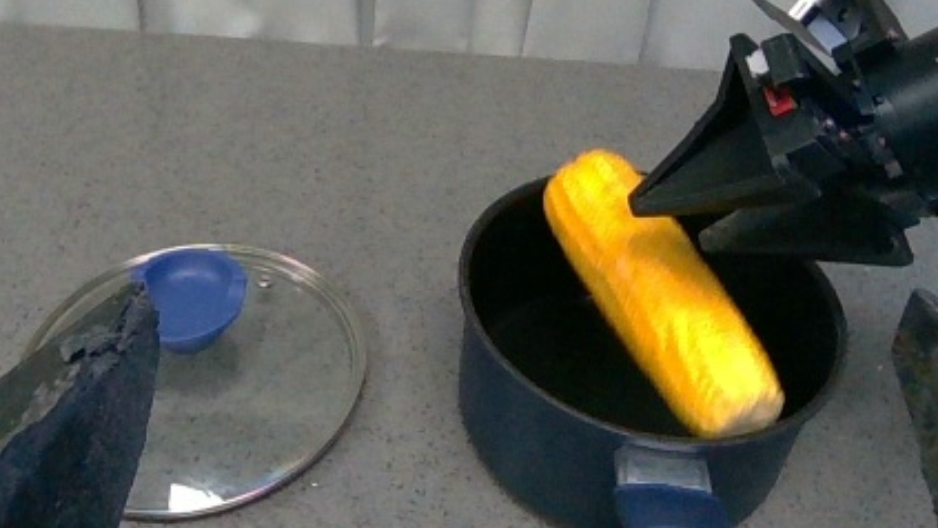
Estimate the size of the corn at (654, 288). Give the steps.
Physical size ≈ 13.0 cm
Opposite edges: (570, 165), (750, 428)
Apparent size = √((750 − 570)² + (428 − 165)²) = 319 px
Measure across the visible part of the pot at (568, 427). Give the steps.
Physical size ≈ 13.5 cm
Opposite edges: (460, 383), (779, 470)
Apparent size = √((779 − 460)² + (470 − 383)²) = 331 px
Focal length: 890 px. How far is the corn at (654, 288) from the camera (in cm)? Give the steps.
Depth = focal length × physical size ÷ apparent size = 890 × 13.0 ÷ 319 = 36.3 cm
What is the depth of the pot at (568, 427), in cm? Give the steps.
Depth = focal length × physical size ÷ apparent size = 890 × 13.5 ÷ 331 = 36.3 cm
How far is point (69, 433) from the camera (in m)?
0.079
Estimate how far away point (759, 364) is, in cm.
33.1
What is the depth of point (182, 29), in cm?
74.3
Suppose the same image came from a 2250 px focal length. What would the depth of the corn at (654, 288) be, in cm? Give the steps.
Depth = focal length × physical size ÷ apparent size = 2250 × 13.0 ÷ 319 = 91.7 cm
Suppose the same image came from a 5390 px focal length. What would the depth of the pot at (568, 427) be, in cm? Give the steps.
Depth = focal length × physical size ÷ apparent size = 5390 × 13.5 ÷ 331 = 219.8 cm
